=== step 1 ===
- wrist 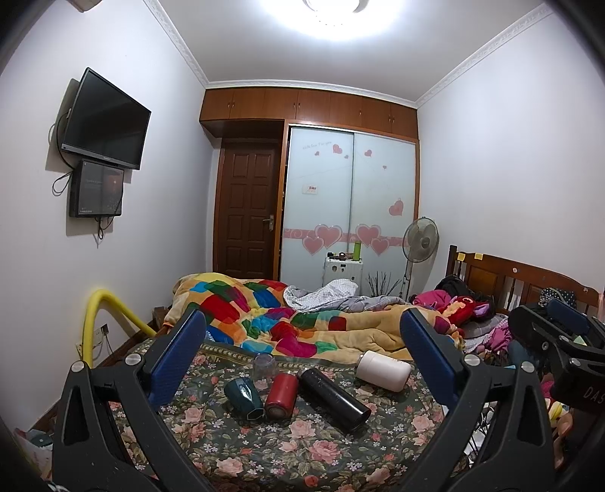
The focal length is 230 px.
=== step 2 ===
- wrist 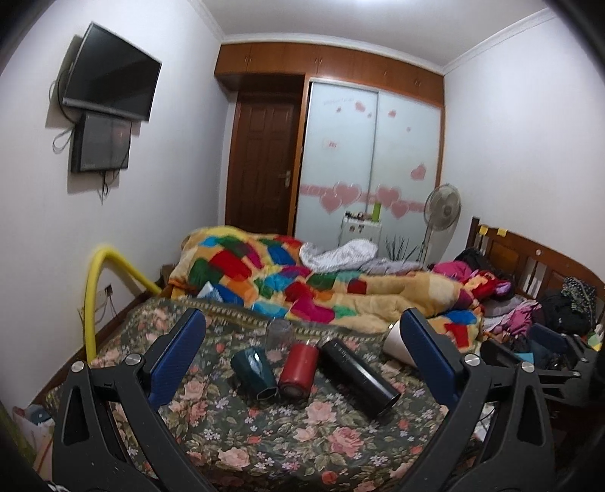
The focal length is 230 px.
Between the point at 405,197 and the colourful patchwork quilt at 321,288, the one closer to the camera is the colourful patchwork quilt at 321,288.
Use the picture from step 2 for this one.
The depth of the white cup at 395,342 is 45.5 centimeters.
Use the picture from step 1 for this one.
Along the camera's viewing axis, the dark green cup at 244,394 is 40.8 centimeters out.
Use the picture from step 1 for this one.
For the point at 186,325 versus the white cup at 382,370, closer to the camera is the point at 186,325.
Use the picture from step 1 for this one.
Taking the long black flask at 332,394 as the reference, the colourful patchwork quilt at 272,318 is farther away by 64.4 centimeters.
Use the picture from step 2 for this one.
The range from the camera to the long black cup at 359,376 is 36.7 centimeters.
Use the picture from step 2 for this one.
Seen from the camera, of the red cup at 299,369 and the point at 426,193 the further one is the point at 426,193.
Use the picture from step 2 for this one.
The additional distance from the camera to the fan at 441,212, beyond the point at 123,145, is 82.5 centimeters.
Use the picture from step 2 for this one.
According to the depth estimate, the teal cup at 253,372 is 35.7 centimeters from the camera.
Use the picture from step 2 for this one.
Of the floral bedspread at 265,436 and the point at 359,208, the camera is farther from the point at 359,208.
